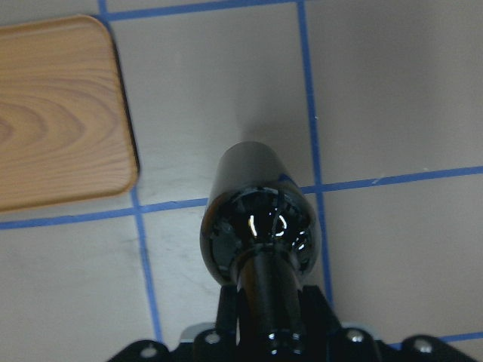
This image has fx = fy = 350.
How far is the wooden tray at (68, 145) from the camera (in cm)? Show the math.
Real size ≈ 22.2 cm
Edge pixels: (43, 21), (70, 200)
Size in pixels = √((70 - 43)² + (200 - 21)²) = 181 px
Distance from the camera = focal length · real size / size in pixels = 350 · 22.2 / 181 = 42.9 cm
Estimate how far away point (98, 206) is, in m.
0.458
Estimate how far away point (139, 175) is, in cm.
45.4
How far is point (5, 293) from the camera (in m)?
0.472
